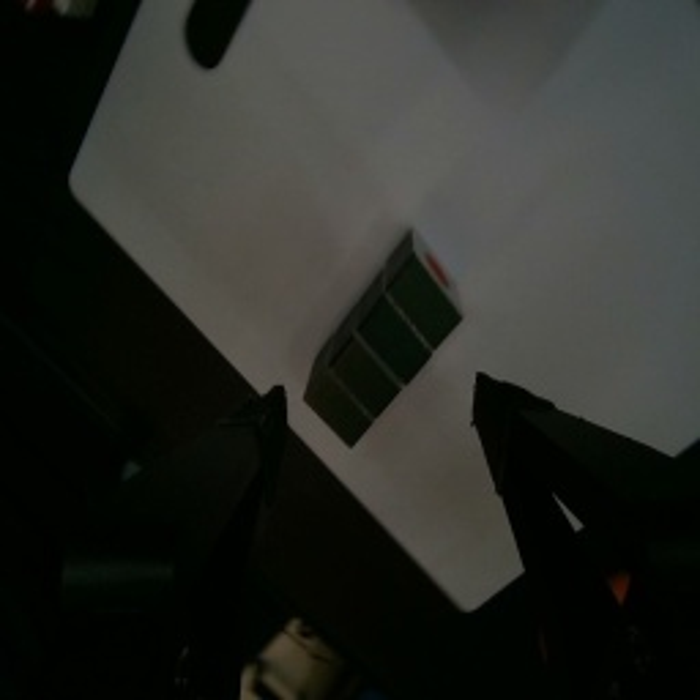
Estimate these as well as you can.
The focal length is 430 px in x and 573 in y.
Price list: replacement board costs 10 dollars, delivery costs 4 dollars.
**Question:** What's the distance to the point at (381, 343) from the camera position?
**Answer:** 225 mm or so.

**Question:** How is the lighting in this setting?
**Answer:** The setting is dimly lit, with very dark surroundings.

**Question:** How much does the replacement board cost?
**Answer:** 10 dollars

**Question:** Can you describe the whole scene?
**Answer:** In a dimly lit view, a dark green, segmented block with a reddish patch on one end lies on a pale board with rounded corners. Two black gripper fingers reach in from the lower left and lower right, and the surroundings are very dark.

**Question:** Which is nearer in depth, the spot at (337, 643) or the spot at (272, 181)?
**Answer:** I'd say the spot at (272, 181).

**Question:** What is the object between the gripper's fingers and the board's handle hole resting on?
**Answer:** A white cutting board

